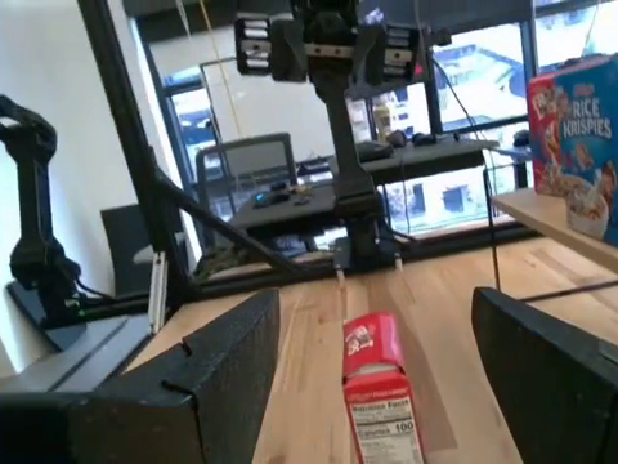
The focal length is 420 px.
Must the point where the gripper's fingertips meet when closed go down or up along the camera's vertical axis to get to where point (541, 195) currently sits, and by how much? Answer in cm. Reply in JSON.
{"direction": "up", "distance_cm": 5.9}

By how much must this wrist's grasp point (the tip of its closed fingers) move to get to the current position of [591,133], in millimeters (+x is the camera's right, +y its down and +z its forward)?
(174, -86, 162)

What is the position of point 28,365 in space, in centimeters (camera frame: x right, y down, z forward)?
(-189.7, 90.6, 297.6)

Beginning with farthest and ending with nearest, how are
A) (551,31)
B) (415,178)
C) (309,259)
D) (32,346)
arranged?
1. (551,31)
2. (32,346)
3. (415,178)
4. (309,259)

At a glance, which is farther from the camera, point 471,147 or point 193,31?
point 193,31

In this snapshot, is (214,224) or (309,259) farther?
(309,259)

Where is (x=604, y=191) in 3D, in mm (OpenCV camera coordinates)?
(201, -28, 267)

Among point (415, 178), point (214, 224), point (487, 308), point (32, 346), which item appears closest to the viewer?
point (487, 308)

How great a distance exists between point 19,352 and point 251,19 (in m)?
3.299

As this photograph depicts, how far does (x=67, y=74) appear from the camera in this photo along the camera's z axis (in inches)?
142.86

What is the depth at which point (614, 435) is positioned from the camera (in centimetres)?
5.4

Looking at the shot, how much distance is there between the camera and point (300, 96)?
11.274ft

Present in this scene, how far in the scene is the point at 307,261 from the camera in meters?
0.837

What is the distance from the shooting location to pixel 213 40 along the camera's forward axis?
11.421 ft

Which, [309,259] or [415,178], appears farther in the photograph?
[415,178]

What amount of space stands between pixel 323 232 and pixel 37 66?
3307mm

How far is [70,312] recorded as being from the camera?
0.856 meters

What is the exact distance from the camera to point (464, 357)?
43.9cm

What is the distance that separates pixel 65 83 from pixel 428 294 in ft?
12.854

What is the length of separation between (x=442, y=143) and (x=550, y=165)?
93.4 cm

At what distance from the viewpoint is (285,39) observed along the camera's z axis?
1.280ft

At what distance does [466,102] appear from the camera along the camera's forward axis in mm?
3372

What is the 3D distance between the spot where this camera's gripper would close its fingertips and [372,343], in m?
0.164

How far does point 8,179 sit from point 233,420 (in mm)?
3632

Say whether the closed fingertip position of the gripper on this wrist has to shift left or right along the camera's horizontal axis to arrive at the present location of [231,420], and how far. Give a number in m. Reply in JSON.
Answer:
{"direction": "left", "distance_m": 0.033}

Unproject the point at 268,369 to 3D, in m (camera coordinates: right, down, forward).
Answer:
(-0.009, 0.031, 0.096)

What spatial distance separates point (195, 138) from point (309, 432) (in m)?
3.617
